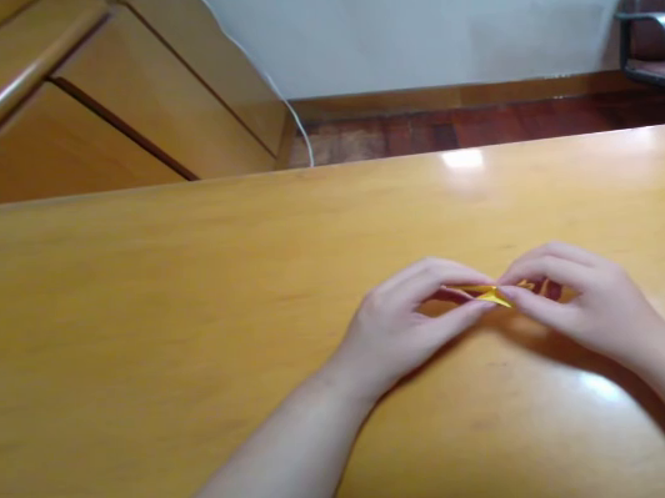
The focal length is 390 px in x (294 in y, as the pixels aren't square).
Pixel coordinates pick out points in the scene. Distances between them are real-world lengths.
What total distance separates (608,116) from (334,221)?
5.282 feet

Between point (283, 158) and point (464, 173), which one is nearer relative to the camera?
point (464, 173)

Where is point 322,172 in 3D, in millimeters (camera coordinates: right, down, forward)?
(-11, -122, 527)

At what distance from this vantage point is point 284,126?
1.727m

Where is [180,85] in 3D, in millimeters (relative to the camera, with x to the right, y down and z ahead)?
(-338, -547, 1264)

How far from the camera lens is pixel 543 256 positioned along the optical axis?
0.251 m

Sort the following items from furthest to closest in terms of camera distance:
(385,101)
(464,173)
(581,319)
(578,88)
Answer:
(385,101) → (578,88) → (464,173) → (581,319)

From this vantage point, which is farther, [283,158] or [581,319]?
[283,158]

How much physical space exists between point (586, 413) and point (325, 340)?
0.227 meters

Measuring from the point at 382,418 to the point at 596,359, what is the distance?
17.5 centimetres

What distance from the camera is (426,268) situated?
281 millimetres

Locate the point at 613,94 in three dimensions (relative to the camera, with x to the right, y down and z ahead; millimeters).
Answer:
(1098, -902, 1346)

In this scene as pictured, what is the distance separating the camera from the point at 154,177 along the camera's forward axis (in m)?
1.085

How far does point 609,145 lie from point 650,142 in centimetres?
5.7

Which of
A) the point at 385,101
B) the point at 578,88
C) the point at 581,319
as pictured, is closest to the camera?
the point at 581,319

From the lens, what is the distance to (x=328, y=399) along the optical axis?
284mm

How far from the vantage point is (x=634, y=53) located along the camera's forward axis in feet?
3.360

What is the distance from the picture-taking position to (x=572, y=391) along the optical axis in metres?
0.263

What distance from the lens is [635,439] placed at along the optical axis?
22.6cm

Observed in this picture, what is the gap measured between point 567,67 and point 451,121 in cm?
57.0

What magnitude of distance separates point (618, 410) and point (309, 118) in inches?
74.50

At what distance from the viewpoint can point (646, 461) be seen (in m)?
0.216
